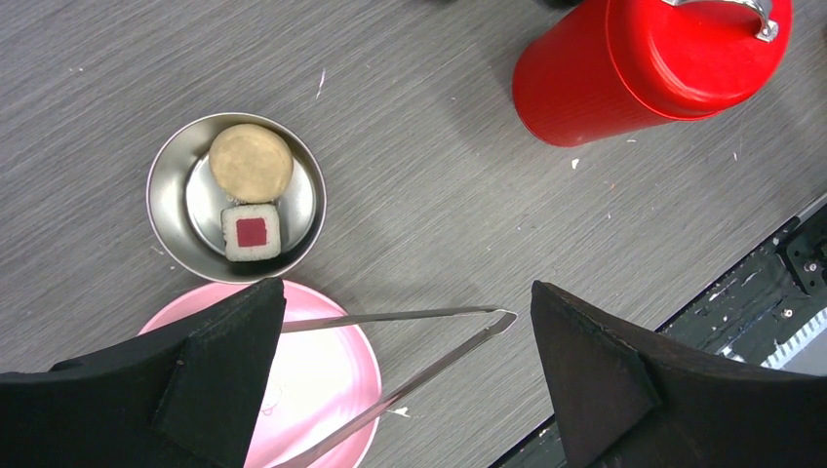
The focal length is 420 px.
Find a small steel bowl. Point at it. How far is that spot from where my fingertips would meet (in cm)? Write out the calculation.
Where the fingertips would meet: at (406, 287), depth ≈ 14.9 cm
Small steel bowl: at (187, 200), depth ≈ 32.2 cm
Ahead = object depth − fingertip depth = 32.2 − 14.9 = 17.3 cm
Right of the fingertips ≈ -17.1 cm
Down from the fingertips ≈ -4.6 cm
Distance = √(ahead² + right² + down²) = √(17.3² + (-17.1)² + (-4.6)²) = 24.8 cm
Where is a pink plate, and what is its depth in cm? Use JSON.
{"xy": [326, 380], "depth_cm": 35.7}
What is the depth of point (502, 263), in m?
0.389
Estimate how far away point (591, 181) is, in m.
0.402
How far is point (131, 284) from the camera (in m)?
0.328
